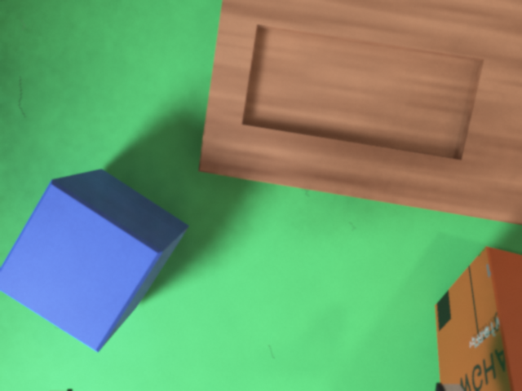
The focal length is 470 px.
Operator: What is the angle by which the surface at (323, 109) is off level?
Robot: 0°
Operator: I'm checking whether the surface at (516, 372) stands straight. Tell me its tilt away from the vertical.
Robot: 38°
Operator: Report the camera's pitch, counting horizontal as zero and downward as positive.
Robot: 81°
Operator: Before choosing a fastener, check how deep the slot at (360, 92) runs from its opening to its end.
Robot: 4 millimetres
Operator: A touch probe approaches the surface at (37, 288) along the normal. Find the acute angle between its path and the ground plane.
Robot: 90°
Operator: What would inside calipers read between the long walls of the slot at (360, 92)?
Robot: 31 millimetres
